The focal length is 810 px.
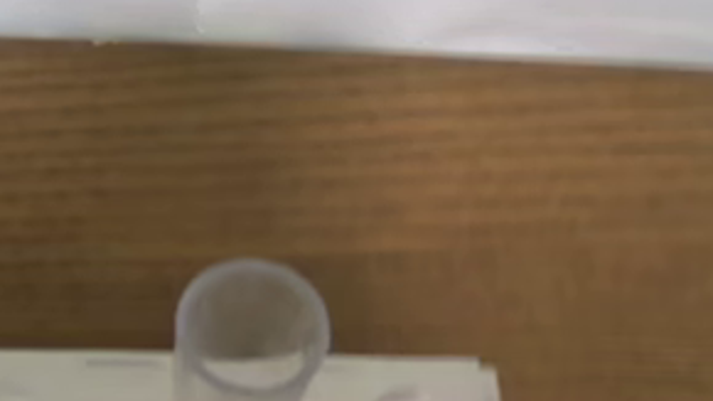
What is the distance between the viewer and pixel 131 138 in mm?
250

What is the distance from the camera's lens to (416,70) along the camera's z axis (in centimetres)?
28.6

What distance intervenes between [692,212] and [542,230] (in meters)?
0.05

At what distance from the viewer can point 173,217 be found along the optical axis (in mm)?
238

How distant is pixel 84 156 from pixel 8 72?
4.1cm

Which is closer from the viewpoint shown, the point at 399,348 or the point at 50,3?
the point at 399,348

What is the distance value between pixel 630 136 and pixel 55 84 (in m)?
0.19

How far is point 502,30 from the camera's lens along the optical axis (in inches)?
11.22

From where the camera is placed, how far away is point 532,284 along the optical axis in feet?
0.82

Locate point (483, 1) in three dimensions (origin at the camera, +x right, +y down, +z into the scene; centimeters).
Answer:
(4.0, -6.3, 27.3)

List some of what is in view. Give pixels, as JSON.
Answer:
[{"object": "clear tube", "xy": [244, 377]}]

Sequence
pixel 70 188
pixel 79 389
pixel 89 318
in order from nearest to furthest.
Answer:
pixel 79 389
pixel 89 318
pixel 70 188

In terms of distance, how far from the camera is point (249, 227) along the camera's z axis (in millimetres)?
241

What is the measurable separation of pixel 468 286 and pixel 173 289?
88 millimetres

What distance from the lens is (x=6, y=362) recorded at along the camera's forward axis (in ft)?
0.40

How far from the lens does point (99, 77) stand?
26.0 cm

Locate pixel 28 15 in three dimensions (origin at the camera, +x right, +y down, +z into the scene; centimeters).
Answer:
(-10.6, -5.9, 25.7)
